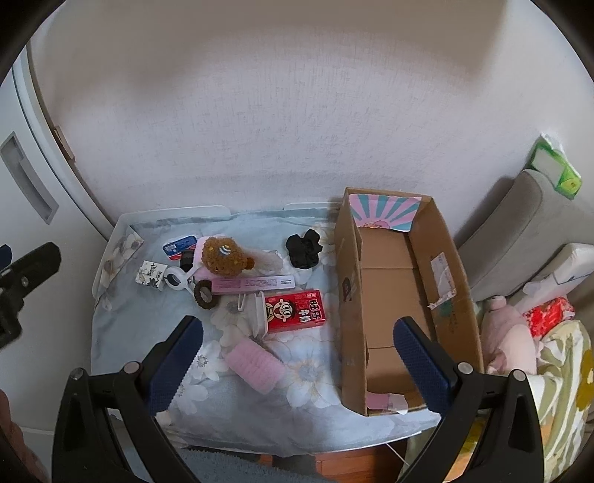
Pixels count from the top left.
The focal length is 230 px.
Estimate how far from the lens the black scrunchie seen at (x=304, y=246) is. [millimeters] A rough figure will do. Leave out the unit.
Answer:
367
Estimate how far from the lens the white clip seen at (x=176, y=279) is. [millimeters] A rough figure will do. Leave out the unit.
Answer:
361
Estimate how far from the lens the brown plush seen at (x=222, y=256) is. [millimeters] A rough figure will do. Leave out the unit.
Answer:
319
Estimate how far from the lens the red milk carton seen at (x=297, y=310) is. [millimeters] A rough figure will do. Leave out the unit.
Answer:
320
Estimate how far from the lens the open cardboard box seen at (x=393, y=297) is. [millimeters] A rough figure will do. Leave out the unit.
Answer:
357
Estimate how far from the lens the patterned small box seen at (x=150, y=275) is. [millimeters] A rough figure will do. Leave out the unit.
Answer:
362
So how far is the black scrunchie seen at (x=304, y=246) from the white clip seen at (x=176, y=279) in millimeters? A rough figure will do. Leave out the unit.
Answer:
233
